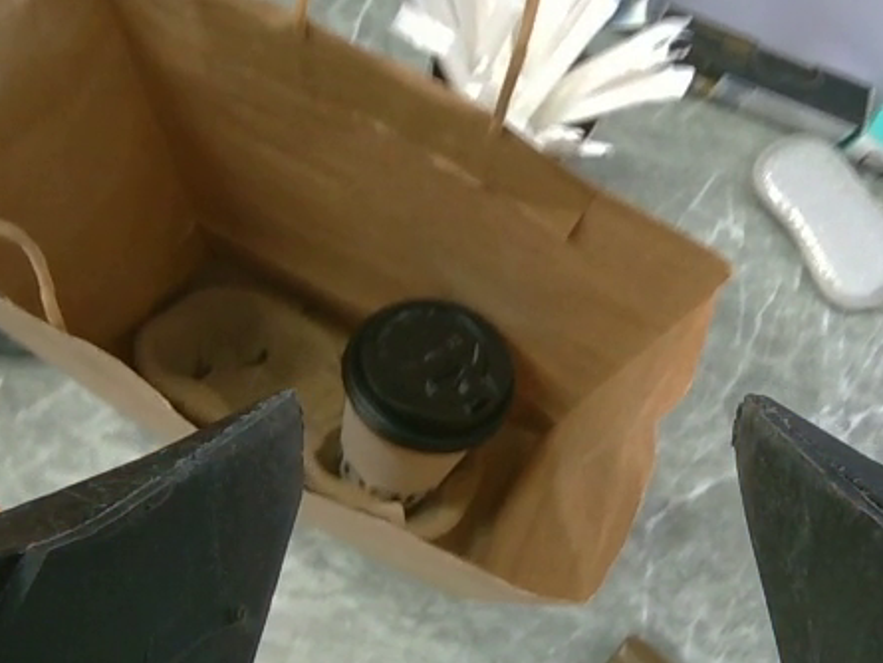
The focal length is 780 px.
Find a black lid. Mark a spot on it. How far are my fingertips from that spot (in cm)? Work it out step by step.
Where the fingertips would meet: at (521, 410), depth ≈ 14.9 cm
Black lid: at (429, 378), depth ≈ 38.9 cm
Ahead = object depth - fingertip depth = 38.9 - 14.9 = 24.0 cm
Right of the fingertips ≈ -5.4 cm
Down from the fingertips ≈ 1.4 cm
Total distance = sqrt(ahead^2 + right^2 + down^2) = sqrt(24.0^2 + (-5.4)^2 + 1.4^2) = 24.6 cm
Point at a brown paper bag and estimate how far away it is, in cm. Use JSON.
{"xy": [100, 98], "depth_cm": 32.7}
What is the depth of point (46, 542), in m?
0.077
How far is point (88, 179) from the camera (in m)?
0.349
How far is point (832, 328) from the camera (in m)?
0.619
